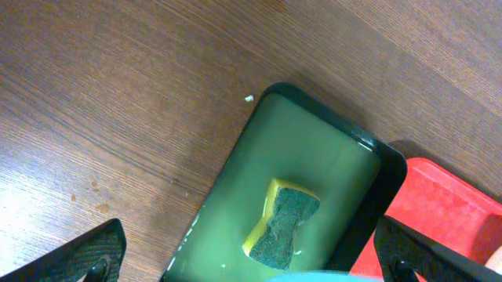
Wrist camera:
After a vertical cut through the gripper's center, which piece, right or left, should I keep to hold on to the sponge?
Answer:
right
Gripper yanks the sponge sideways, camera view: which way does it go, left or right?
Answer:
left
